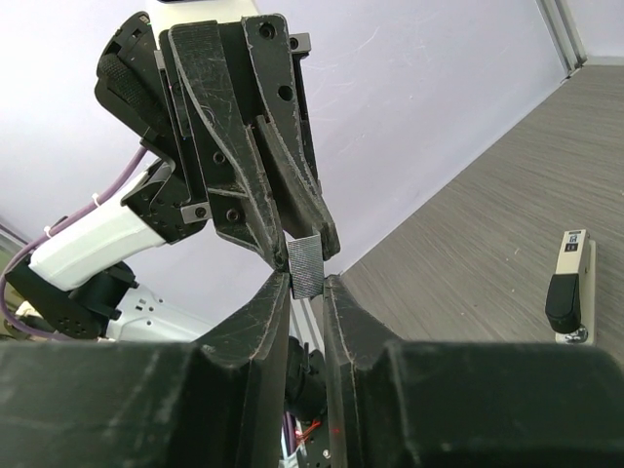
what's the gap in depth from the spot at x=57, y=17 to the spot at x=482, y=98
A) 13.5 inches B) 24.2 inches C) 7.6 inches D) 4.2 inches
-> C
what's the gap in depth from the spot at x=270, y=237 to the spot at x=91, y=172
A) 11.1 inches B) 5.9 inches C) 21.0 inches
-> C
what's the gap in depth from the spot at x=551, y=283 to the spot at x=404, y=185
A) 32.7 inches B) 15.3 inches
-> B
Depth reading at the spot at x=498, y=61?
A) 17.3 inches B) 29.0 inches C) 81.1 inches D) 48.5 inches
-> B
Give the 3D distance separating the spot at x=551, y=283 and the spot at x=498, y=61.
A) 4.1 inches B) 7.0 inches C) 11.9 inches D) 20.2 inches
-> D
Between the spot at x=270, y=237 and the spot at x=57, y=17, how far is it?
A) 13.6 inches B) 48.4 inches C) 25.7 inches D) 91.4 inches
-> C
